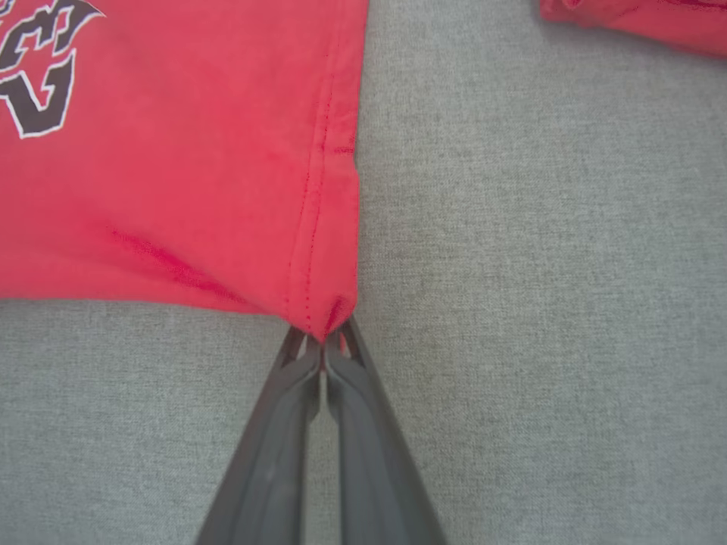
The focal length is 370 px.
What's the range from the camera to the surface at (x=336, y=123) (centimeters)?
16.7 centimeters
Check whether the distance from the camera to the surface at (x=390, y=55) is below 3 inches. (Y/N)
N
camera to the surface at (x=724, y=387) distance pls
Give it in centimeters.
13.8 centimeters
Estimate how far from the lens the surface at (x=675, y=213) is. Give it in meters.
0.155 meters
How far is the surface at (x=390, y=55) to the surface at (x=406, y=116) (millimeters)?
37 millimeters
